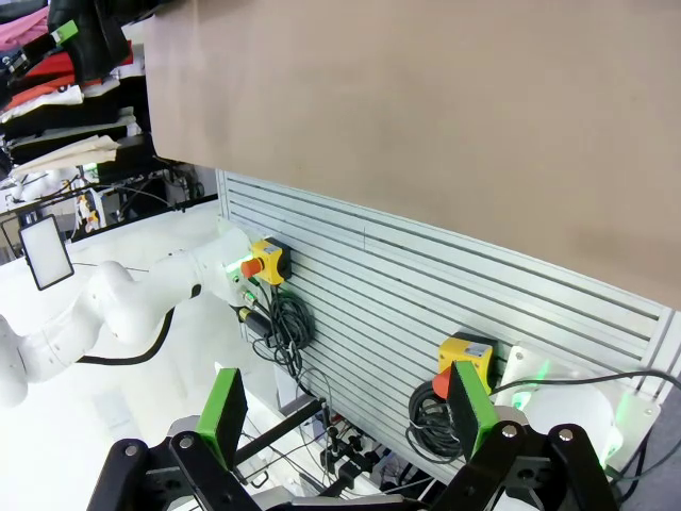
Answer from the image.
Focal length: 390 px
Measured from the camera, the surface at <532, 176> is 29.4 centimetres away.
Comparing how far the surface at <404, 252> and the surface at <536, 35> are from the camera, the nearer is the surface at <536, 35>.
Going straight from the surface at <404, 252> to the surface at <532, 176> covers 32.8 centimetres.
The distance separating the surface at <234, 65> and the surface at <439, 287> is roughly 47.4 centimetres.
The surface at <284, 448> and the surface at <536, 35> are 103.5 centimetres apart.
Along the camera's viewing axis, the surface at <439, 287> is 58.0 centimetres out.
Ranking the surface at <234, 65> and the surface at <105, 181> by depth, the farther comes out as the surface at <105, 181>.
